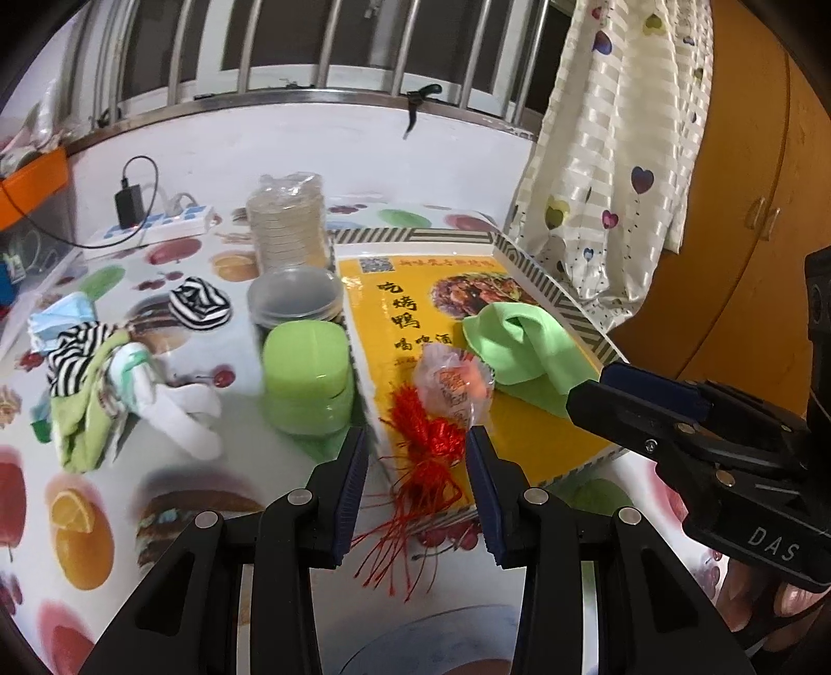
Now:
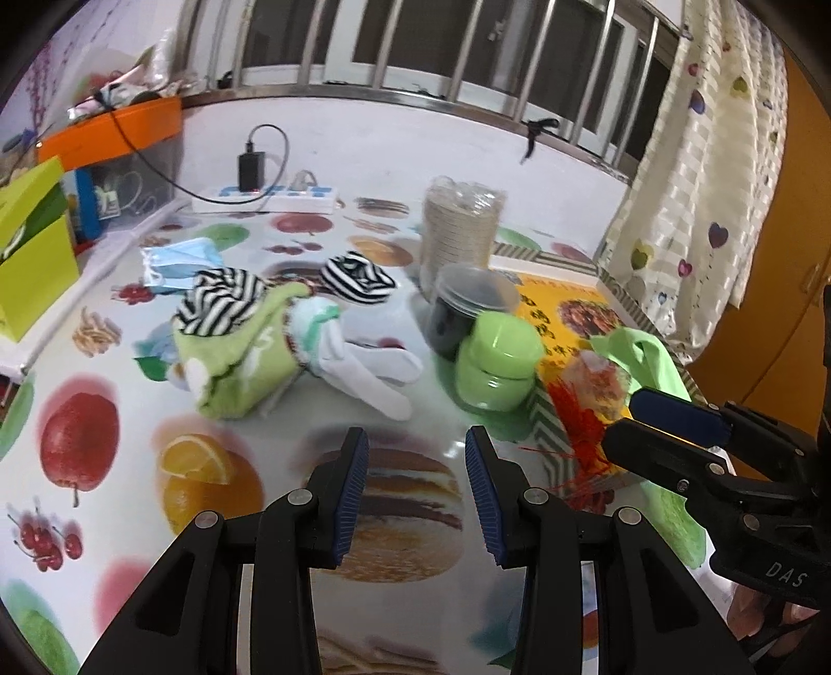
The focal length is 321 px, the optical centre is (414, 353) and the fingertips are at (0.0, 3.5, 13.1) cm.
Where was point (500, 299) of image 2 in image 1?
[309, 303]
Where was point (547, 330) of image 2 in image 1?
[411, 319]
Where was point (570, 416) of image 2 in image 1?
[415, 430]
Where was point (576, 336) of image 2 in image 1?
[451, 319]
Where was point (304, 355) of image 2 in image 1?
[117, 406]
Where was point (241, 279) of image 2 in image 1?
[92, 333]
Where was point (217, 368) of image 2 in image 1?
[66, 428]
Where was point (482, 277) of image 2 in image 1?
[300, 279]
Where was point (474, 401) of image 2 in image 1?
[287, 428]
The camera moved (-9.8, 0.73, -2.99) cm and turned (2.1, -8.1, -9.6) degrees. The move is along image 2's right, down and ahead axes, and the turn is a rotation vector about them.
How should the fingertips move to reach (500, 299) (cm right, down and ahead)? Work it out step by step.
Match in image 1: (309, 303)
Lens distortion: small
With the camera's turn undone = (309, 303) rotated by (-2.1, 8.1, 9.6) degrees = (366, 304)
Disparity in x = 366 - 500 = -134 px
Pixels from centre = 366 - 414 = -48 px
Depth = (focal length × move right - pixels from centre × move ahead) / disparity = (321 × (-9.8) - (-48) × (-2.99)) / (-134) = (-3145.8 - 143.52) / (-134) = -3289.32 / (-134) = 24.5 cm
Right of the camera ≈ 6.8 cm
Down from the camera ≈ -4.2 cm
Offset = (right, down, depth) - fingertips = (6.8, -4.2, 24.5) - (0.0, 3.5, 13.1) = (6.8, -7.7, 11.4) cm
Would the fingertips close on that exact spot? no
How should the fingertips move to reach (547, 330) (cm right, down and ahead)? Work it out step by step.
Match in image 1: (411, 319)
Lens distortion: too large to triangulate
Depth by eye ≈ 31.7 cm
Right of the camera ≈ 14.0 cm
Down from the camera ≈ -2.4 cm
Offset = (right, down, depth) - fingertips = (14.0, -2.4, 31.7) - (0.0, 3.5, 13.1) = (14.0, -5.9, 18.6) cm
Would the fingertips close on that exact spot? no
